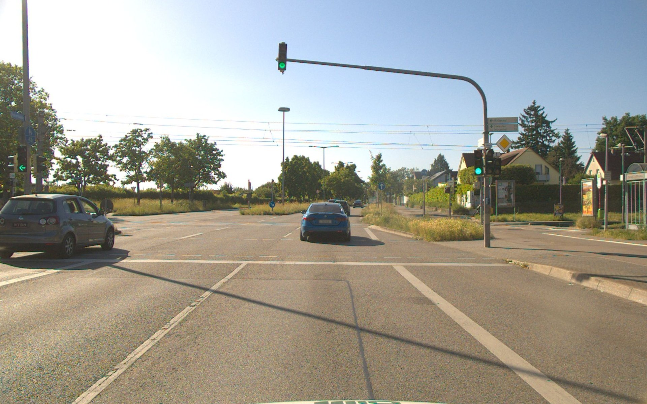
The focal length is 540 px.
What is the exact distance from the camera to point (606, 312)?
7515mm

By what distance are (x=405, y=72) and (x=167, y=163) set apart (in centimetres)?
6626

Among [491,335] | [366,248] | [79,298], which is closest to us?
[491,335]

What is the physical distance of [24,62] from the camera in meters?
17.6

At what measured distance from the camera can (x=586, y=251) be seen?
15136 mm

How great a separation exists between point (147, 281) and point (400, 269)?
5.38 metres

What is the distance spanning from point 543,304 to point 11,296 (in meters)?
7.95

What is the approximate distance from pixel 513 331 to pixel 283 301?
10.7 ft

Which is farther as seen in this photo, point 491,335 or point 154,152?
point 154,152

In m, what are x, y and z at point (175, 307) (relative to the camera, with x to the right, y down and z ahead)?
(-2.11, 1.42, 7.48)

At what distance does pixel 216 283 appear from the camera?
31.6ft

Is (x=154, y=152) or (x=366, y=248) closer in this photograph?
(x=366, y=248)

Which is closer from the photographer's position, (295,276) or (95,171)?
(295,276)

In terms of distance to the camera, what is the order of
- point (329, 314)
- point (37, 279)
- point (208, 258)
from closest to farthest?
point (329, 314)
point (37, 279)
point (208, 258)

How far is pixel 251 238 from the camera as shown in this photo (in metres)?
20.7

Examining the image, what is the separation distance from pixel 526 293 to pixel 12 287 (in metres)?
8.54

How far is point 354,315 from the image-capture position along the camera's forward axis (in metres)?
7.08

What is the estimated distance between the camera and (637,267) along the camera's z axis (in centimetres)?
1158

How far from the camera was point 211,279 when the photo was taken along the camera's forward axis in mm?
10181

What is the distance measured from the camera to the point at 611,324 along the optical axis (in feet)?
22.4

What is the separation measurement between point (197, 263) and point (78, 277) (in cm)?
312

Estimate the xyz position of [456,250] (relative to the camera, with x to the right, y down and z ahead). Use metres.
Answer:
(3.91, 1.52, 16.65)

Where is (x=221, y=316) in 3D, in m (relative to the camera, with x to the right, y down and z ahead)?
(-1.35, 1.42, 6.86)
